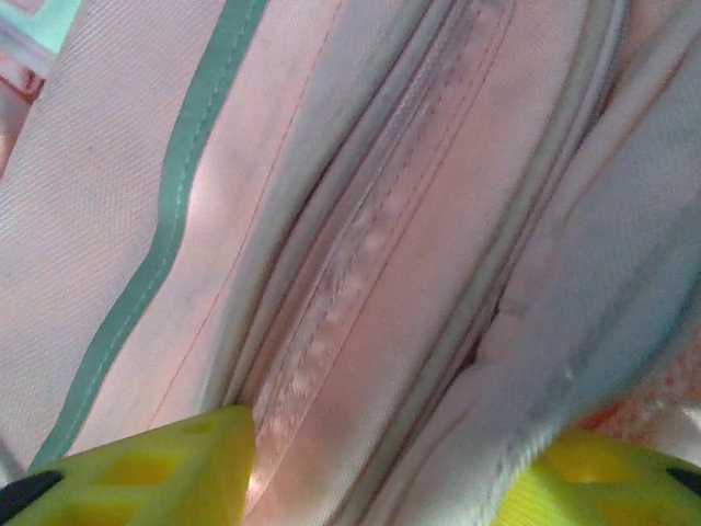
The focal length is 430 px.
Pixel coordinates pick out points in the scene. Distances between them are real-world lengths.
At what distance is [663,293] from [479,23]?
0.061 metres

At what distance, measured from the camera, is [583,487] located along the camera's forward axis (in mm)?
59

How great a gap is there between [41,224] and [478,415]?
14.7cm

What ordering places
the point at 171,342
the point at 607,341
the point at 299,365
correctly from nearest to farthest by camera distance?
the point at 607,341 → the point at 299,365 → the point at 171,342

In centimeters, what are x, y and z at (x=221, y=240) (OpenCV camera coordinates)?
(-3.5, -0.7, 11.6)

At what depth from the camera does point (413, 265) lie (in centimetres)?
8.1

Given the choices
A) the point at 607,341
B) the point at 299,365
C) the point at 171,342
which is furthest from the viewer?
the point at 171,342

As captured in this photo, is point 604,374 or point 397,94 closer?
point 604,374

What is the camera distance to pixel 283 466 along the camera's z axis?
84 millimetres

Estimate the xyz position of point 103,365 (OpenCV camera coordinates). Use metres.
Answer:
(-0.079, 0.031, 0.135)

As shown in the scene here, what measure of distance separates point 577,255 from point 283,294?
2.20 inches

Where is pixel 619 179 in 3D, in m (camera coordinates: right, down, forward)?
(0.043, -0.014, 0.069)

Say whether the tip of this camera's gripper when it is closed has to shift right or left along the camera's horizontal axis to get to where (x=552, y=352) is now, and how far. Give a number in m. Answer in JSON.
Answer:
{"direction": "right", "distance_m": 0.029}

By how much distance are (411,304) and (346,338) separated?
0.014 meters

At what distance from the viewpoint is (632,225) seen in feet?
0.217

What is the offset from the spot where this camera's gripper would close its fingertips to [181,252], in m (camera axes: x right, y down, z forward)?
(-0.050, -0.039, 0.029)

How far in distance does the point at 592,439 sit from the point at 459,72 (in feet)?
0.235

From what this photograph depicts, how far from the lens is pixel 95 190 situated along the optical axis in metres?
0.136

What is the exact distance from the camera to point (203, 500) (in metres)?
0.066

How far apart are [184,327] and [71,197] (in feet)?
0.204

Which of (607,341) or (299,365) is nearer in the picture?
(607,341)

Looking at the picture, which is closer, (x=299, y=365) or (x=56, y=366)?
(x=299, y=365)

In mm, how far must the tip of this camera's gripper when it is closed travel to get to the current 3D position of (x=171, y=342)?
61

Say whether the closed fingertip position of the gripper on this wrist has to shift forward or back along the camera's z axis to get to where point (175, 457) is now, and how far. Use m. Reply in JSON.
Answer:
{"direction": "back", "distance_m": 0.023}

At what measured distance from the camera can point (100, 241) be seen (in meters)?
0.135

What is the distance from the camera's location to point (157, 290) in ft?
0.408

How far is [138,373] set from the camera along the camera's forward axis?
12.8cm
